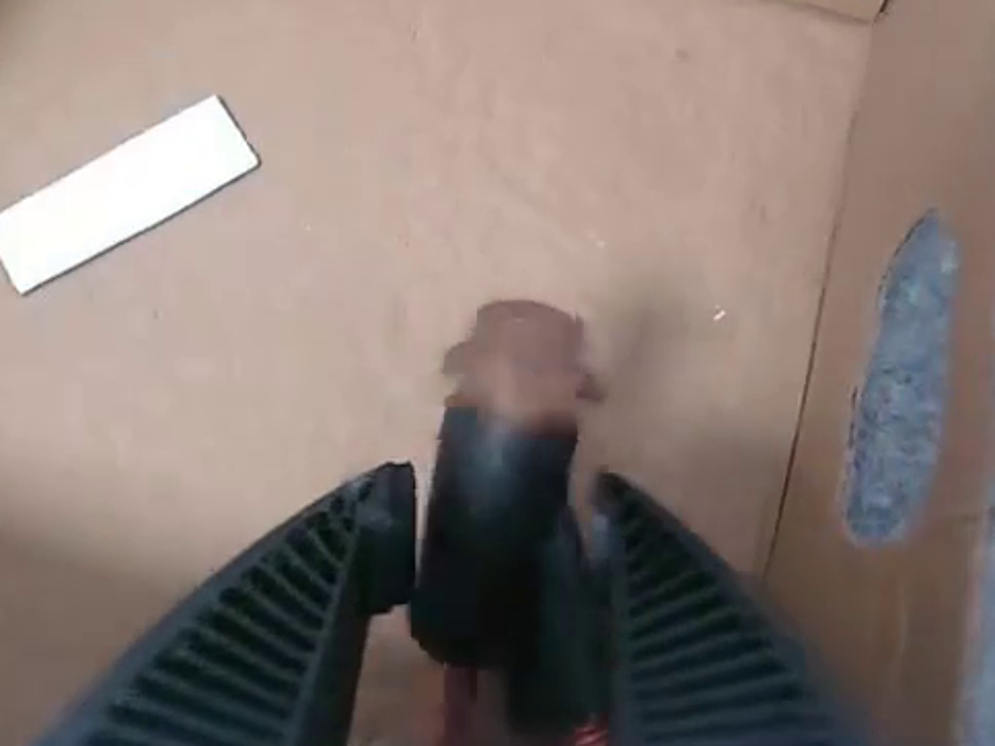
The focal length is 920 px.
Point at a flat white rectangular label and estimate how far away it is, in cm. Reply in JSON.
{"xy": [122, 192], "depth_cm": 18.1}
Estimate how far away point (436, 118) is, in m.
0.188
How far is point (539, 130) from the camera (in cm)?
18.7
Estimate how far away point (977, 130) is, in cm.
12.6
